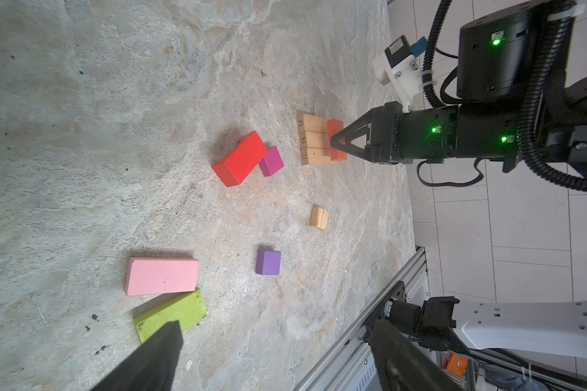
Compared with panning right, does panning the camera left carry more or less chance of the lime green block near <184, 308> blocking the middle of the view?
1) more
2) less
1
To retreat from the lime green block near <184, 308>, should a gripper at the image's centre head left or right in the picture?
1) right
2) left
1
